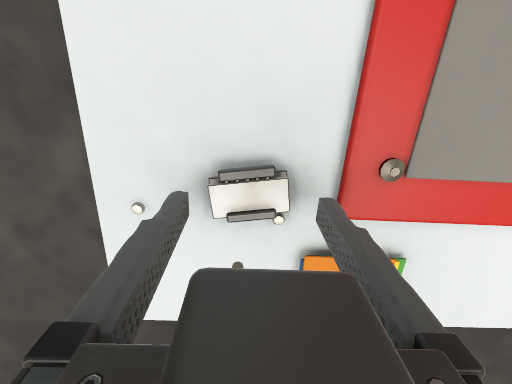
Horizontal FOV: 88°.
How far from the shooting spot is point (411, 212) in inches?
7.40

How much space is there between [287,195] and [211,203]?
51 mm

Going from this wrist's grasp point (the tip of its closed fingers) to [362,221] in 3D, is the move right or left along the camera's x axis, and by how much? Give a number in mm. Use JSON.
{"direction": "right", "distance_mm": 81}

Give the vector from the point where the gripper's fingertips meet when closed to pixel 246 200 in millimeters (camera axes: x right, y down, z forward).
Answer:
(-5, -3, 10)

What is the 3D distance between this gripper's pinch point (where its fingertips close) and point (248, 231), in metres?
0.038

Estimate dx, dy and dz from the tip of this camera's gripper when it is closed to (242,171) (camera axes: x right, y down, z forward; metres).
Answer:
(-0.007, -0.022, 0.003)

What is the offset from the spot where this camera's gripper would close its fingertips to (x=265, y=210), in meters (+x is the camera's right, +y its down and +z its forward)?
(0.008, 0.003, 0.009)

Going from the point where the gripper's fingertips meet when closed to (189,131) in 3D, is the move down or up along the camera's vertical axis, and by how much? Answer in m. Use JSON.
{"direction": "up", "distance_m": 0.048}

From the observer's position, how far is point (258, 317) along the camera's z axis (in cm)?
3.9

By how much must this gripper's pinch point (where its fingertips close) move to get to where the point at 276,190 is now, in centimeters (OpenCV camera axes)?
(1.5, -1.0, 0.8)

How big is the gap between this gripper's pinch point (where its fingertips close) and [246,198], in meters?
0.012

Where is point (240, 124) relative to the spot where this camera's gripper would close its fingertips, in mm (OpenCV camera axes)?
(-8, -52, 1)

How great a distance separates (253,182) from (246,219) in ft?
0.084

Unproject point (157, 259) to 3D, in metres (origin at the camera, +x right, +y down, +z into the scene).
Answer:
(-0.039, 0.027, 0.106)

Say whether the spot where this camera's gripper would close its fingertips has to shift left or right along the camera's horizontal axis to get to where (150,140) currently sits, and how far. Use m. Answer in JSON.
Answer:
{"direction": "left", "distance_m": 0.067}

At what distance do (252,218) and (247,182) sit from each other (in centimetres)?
2.5

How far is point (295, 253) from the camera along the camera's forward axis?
0.209 metres

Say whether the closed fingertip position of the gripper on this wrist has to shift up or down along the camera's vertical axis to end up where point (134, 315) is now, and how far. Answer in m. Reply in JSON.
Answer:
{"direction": "down", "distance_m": 0.031}

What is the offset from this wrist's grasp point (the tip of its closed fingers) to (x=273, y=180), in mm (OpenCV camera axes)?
(13, -17, 5)

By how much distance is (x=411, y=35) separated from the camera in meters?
0.146
